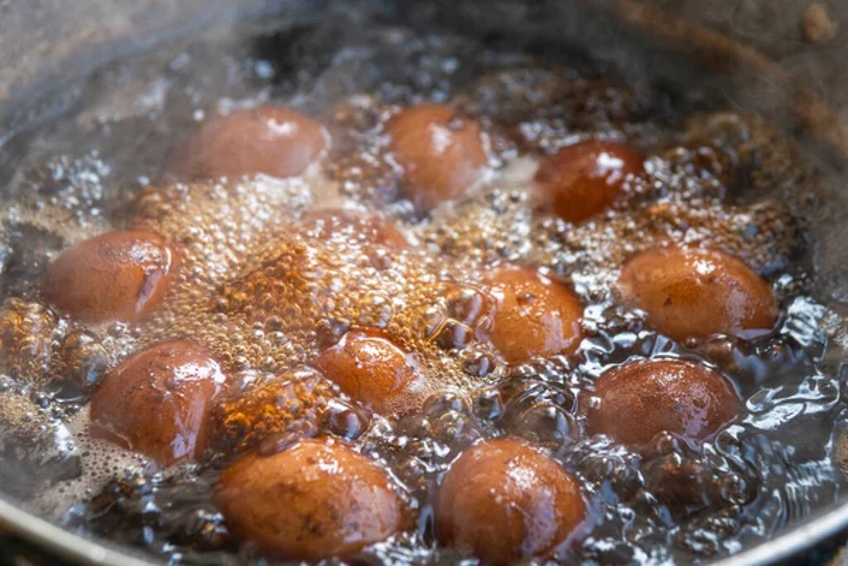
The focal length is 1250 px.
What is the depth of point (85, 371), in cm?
41.1
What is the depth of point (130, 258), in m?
0.43
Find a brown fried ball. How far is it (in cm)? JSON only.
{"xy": [310, 501], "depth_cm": 35.4}
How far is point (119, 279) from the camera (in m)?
0.42
